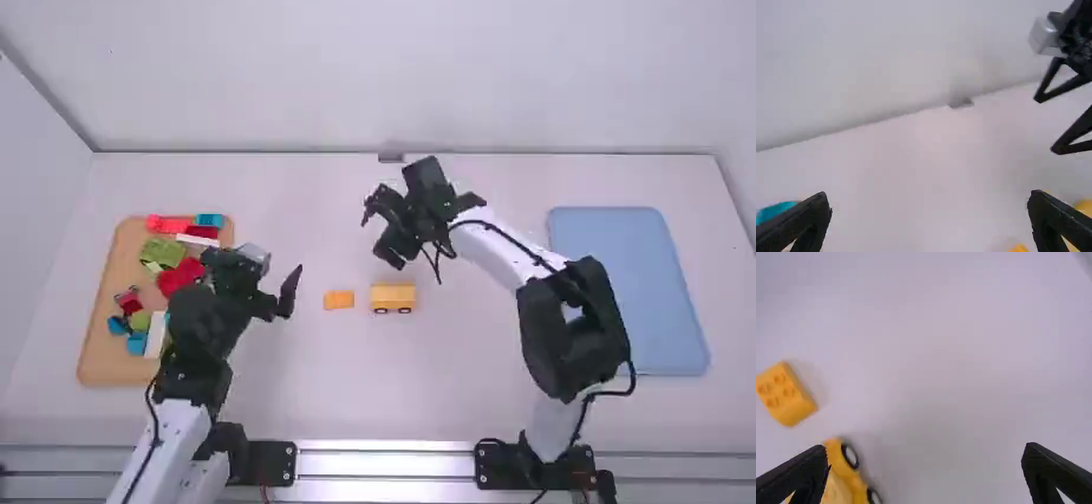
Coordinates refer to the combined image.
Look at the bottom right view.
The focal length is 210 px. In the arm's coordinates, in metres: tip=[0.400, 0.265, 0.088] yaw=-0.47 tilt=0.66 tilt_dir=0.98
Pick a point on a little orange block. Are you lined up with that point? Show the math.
Little orange block: pixel (787, 396)
Spot straight below the gripper: (916, 437)
Gap right in the picture ≈ -0.121 m
Gap up in the picture ≈ 0.039 m
Picture right, in the arm's axes = (cos(yaw), sin(yaw)) = (cos(-0.47), sin(-0.47)) = (0.892, -0.453)
Picture up, in the arm's axes = (-sin(yaw), cos(yaw)) = (0.453, 0.892)
Move = gap right × picture right + gap up × picture up = -0.121 × (0.892, -0.453) + 0.039 × (0.453, 0.892) = (-0.090, 0.090) m
New position = tip + move = (0.400, 0.265) + (-0.090, 0.090) = (0.310, 0.355) m
Distance to move = √((-0.090)² + 0.090²) = 0.127 m
Lined up (within 0.02 m)? 0.127 ≥ 0.02, so no
